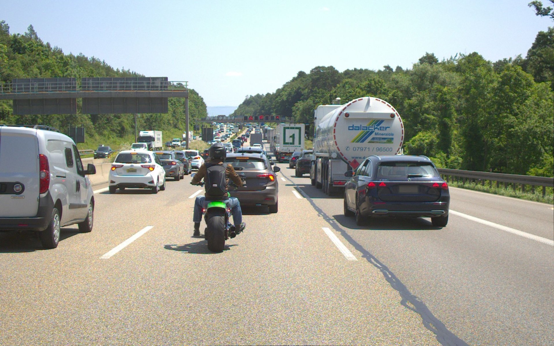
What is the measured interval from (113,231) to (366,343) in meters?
11.2

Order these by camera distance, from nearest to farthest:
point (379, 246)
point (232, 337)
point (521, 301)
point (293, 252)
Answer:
point (232, 337) < point (521, 301) < point (293, 252) < point (379, 246)

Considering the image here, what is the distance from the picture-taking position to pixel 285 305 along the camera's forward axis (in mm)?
9851

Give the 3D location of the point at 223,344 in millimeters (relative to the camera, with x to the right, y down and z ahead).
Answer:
(-414, 1389, 7915)

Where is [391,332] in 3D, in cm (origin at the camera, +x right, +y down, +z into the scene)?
(101, 139, 852)

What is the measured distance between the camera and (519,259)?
1434cm

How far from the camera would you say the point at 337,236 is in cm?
1787

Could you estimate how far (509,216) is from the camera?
2396 centimetres

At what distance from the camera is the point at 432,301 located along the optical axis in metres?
10.2

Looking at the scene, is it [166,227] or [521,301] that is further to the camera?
[166,227]

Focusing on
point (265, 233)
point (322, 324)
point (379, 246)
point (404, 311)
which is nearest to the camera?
point (322, 324)

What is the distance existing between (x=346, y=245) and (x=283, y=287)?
16.8 feet

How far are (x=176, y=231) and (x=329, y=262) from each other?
222 inches

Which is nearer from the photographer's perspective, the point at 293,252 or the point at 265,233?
the point at 293,252

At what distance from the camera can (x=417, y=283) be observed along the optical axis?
1165 centimetres

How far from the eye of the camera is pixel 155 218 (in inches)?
867

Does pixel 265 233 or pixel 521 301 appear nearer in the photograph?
pixel 521 301

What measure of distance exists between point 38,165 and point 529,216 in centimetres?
1356

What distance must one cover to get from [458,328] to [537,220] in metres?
14.7

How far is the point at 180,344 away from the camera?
7880 mm

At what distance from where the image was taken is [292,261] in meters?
14.0

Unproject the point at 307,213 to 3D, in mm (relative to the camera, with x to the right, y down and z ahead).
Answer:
(787, 1084, 24265)

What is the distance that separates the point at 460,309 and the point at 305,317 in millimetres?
1591
